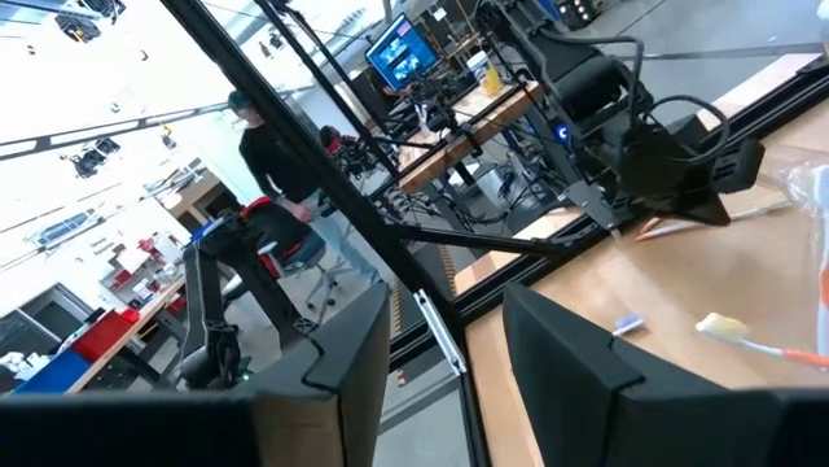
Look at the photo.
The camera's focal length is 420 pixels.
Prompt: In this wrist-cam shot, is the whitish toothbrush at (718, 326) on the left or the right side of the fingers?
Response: right

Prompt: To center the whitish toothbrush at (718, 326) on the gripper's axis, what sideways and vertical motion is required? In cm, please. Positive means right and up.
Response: 19.4, -10.3

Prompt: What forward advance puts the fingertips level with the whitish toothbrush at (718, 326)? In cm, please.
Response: 14.3

